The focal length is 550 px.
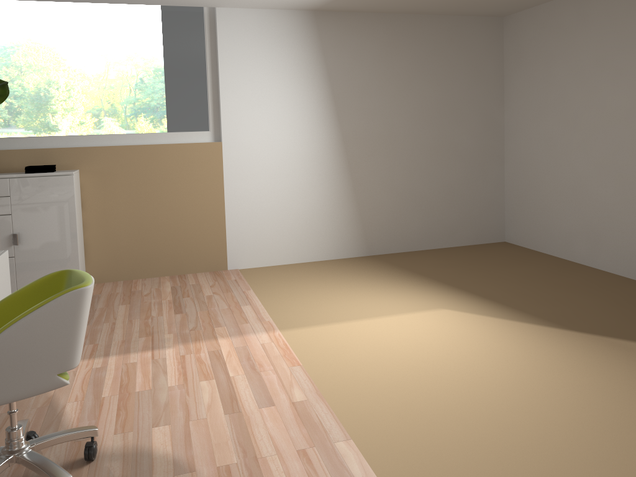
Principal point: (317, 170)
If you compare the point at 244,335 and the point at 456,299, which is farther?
the point at 456,299

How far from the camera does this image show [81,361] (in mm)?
3400

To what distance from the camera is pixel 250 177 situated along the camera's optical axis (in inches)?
220

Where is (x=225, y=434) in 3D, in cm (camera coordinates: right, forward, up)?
(-42, 252, -121)

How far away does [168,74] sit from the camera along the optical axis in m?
5.39

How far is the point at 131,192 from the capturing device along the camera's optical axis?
5.25 metres

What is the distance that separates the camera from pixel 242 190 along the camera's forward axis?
556 cm

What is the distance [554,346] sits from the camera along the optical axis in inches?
134

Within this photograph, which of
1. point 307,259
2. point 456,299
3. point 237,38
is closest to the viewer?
point 456,299

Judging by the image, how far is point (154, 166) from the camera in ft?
17.4

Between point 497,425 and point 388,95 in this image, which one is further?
point 388,95

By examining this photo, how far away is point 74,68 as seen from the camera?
16.9ft

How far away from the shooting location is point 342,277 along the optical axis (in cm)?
515

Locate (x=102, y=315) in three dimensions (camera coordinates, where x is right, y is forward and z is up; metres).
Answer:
(-1.68, 4.26, -1.13)

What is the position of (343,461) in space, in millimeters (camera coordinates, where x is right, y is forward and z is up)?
(107, 2279, -1213)

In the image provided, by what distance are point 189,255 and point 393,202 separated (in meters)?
2.26

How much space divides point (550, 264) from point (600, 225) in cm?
61

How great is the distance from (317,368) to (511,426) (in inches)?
44.1

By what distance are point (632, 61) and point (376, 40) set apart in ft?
7.99

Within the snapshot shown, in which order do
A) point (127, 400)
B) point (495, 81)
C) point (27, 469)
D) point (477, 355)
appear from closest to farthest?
1. point (27, 469)
2. point (127, 400)
3. point (477, 355)
4. point (495, 81)

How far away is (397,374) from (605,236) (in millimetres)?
3026

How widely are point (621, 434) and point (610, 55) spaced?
11.7 ft
